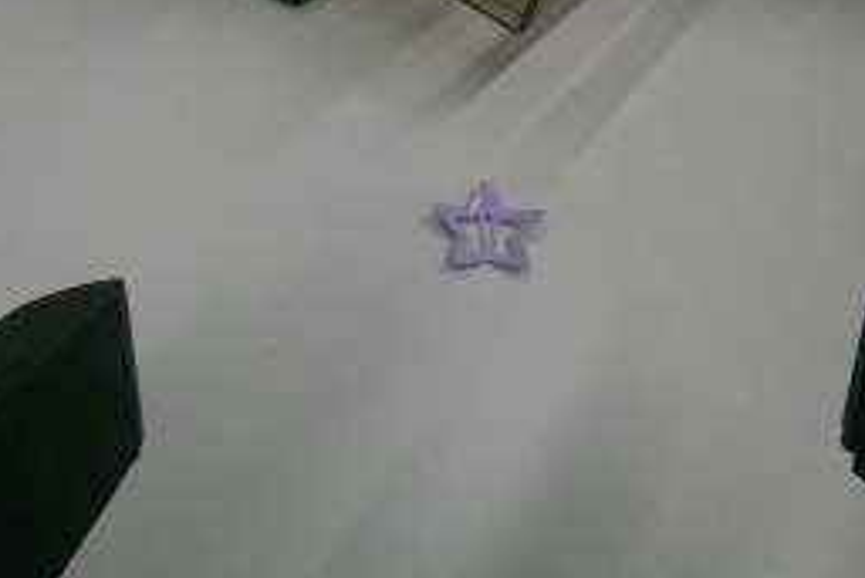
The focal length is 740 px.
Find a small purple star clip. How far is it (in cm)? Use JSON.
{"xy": [478, 218], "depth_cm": 19.6}
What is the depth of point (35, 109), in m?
0.209
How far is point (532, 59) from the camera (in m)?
0.244
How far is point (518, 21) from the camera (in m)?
0.203
